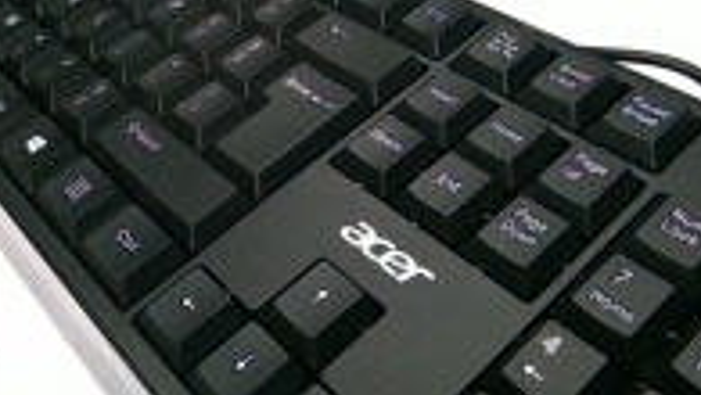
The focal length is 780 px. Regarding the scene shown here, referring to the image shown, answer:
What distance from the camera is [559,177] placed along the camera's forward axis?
166 mm

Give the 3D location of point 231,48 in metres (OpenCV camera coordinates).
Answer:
(-0.033, -0.042, 0.215)

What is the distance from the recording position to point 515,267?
0.15 meters

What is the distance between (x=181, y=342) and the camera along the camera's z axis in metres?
0.15

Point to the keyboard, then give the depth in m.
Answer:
(321, 231), 0.169 m

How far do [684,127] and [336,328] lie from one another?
0.09 metres

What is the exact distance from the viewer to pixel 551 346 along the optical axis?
144 mm

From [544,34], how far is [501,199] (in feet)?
0.17

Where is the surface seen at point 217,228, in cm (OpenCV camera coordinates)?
(-3.0, 0.7, 17.6)

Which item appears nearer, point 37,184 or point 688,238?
point 688,238

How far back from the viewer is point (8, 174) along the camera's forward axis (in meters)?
0.20

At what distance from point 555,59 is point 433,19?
33mm

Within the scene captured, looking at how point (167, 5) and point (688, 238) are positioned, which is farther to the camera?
point (167, 5)

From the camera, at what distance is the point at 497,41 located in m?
0.20

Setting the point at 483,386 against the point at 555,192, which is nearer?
the point at 483,386

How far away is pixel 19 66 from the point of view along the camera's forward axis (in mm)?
223

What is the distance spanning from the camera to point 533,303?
5.96 inches

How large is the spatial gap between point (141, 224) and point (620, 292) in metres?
0.10
